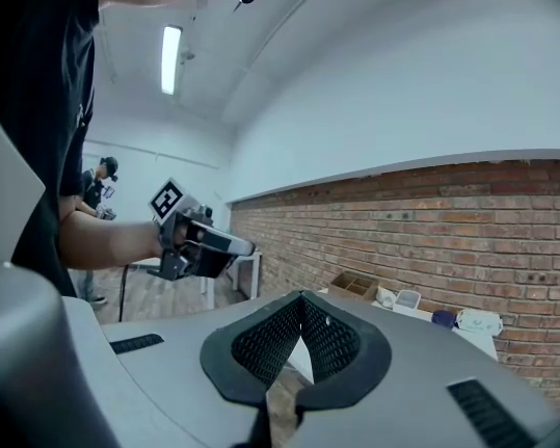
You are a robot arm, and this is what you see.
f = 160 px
1. What's the as-the-crow-flies distance from the surface at (296, 221) to the surface at (300, 285) in meters? Use a full sentence.
A string stretched from the surface at (296, 221) to the surface at (300, 285) would measure 0.52 m.
2. Guess how far the surface at (154, 190) is from the lens. (in meters) Use a full sentence.
The camera sees the surface at (154, 190) at a depth of 2.49 m.
3. how far away is the surface at (296, 221) from the camera in this shot
(in meters) Use a full sentence.
From where the picture was taken, the surface at (296, 221) is about 1.33 m away.
4. Can you estimate how far the surface at (383, 189) is from the surface at (270, 105) in meters? Use a full sentence.
Going straight from the surface at (270, 105) to the surface at (383, 189) covers 1.93 m.
